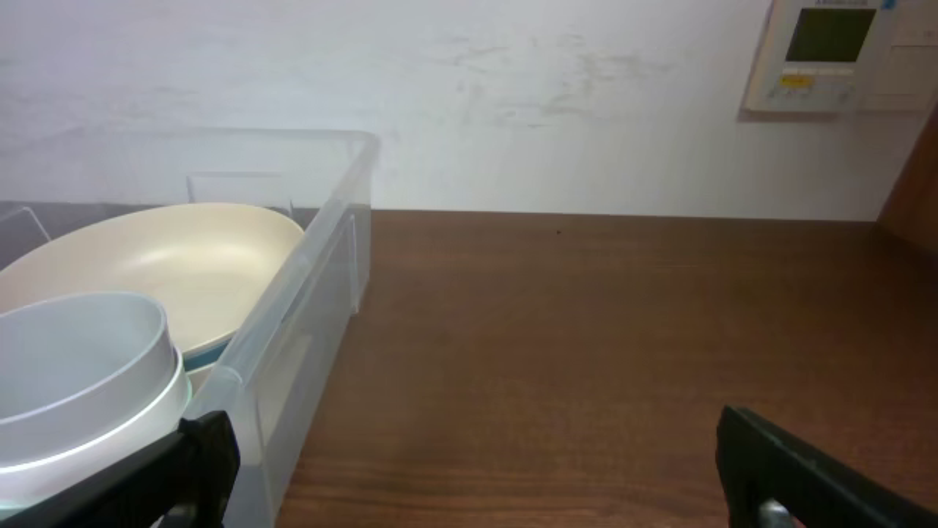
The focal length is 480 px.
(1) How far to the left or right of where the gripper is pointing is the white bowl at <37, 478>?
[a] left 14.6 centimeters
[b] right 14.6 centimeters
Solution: a
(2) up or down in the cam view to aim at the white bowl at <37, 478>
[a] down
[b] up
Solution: a
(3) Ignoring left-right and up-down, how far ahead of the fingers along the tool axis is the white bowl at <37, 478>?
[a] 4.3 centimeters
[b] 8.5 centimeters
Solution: a
